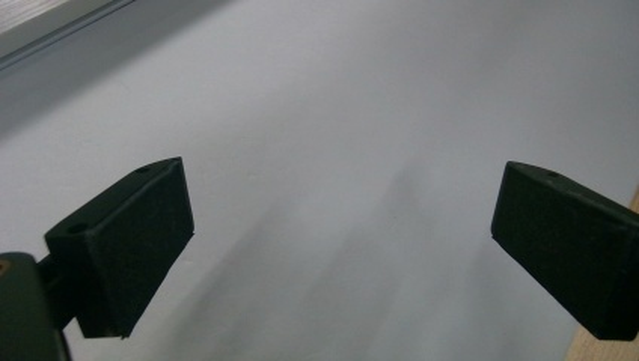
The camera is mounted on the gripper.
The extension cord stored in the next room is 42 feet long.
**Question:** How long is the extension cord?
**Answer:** 42 feet

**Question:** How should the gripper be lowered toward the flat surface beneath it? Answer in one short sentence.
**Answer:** Lower it slowly and stop before the fingers press hard against the surface.

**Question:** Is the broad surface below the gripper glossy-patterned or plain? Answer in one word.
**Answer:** Plain

**Question:** Tell me which of pixel <77, 100> and pixel <243, 239> is more distant from the lens.
**Answer:** pixel <77, 100>

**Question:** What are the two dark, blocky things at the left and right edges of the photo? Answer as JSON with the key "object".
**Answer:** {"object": "gripper fingers"}

